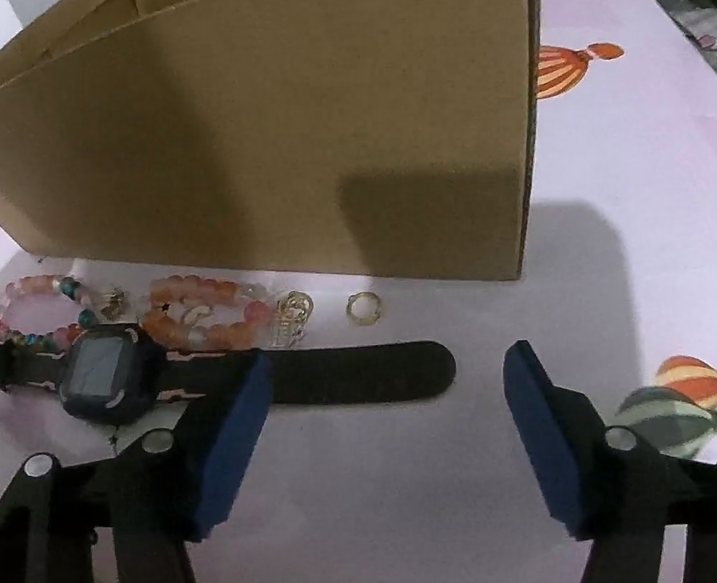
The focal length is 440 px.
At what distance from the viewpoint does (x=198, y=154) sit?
0.119 metres

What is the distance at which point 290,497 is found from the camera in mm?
132

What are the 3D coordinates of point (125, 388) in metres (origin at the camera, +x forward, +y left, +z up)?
(0.148, 0.088, -0.038)

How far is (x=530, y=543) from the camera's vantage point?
106 millimetres

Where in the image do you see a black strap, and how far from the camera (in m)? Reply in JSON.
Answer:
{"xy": [369, 380], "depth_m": 0.142}

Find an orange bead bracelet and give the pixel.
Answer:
[209, 312]

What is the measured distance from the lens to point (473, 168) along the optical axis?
106 millimetres

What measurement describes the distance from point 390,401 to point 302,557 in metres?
0.059

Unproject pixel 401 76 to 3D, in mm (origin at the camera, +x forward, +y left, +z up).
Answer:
(85, -9, 45)

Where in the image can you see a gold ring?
(362, 308)

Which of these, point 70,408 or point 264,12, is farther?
point 70,408

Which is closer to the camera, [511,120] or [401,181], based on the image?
[511,120]

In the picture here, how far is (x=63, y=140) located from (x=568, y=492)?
0.175m

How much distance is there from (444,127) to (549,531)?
11.4 cm

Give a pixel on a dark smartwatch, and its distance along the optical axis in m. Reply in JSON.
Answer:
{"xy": [110, 377], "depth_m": 0.151}

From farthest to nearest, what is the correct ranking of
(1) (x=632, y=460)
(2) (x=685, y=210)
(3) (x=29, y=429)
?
(3) (x=29, y=429) → (2) (x=685, y=210) → (1) (x=632, y=460)

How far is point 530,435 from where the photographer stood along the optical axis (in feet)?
0.298

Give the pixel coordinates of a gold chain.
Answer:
[294, 312]

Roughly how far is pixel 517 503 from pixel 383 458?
0.043 metres

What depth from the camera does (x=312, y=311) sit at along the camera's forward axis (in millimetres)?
165

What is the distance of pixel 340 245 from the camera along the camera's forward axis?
5.89 inches

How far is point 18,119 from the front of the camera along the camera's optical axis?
0.382 feet
